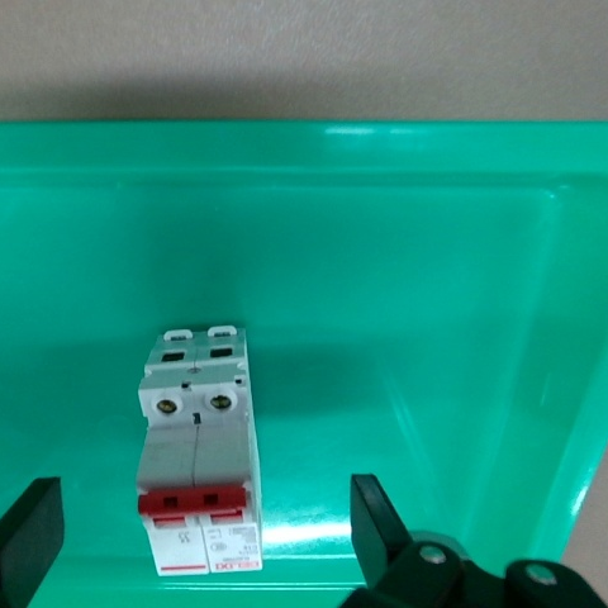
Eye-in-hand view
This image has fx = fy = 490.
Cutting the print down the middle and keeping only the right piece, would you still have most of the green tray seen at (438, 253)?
yes
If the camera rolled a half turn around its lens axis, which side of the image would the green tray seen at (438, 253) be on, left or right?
left
